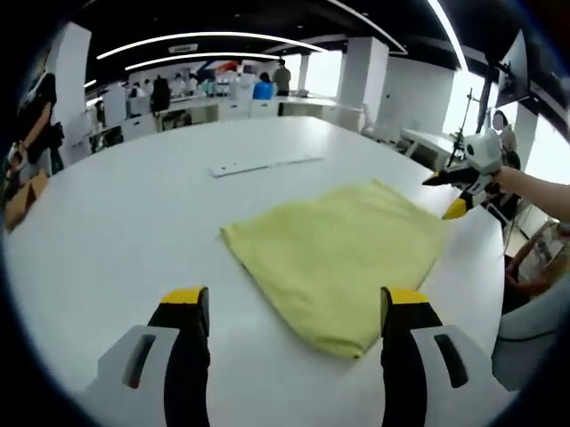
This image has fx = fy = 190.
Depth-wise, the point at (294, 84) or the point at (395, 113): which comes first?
The point at (395, 113)
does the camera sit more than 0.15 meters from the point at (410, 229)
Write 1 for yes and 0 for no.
1
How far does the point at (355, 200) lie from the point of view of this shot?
0.333 meters
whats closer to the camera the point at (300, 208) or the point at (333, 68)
The point at (300, 208)
